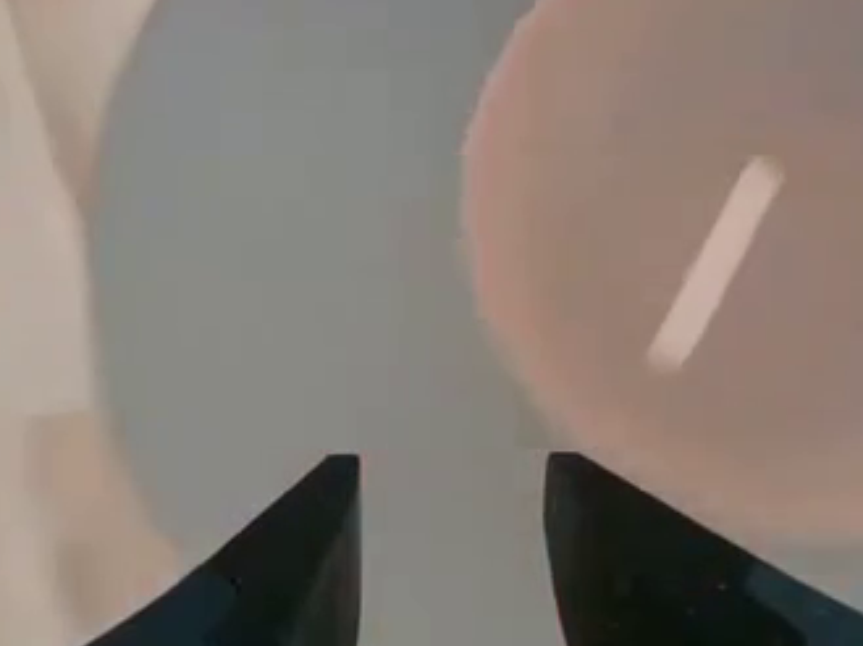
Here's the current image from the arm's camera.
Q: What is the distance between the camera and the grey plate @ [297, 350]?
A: Approx. 28.8 centimetres
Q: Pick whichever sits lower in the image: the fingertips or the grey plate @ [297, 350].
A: The fingertips
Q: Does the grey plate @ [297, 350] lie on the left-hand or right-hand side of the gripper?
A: Left
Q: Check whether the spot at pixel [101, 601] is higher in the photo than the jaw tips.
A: No
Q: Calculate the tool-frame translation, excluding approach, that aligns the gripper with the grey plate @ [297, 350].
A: Left by 4.1 centimetres and down by 4.9 centimetres
